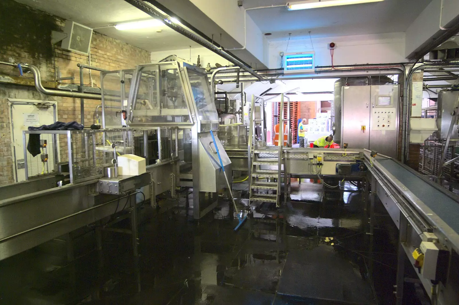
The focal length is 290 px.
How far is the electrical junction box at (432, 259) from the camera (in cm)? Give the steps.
Edges: (433, 242), (433, 281)
Actual size ≈ 17.5 cm
Size in the image = 281 − 242 = 39 px
Depth = focal length × actual size / size in the image = 290 × 17.5 / 39 = 130.1 cm
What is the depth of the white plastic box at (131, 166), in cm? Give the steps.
Edges: (117, 165), (146, 165)
Actual size ≈ 29.7 cm
Size in the image = 146 − 117 = 29 px
Depth = focal length × actual size / size in the image = 290 × 29.7 / 29 = 297.0 cm
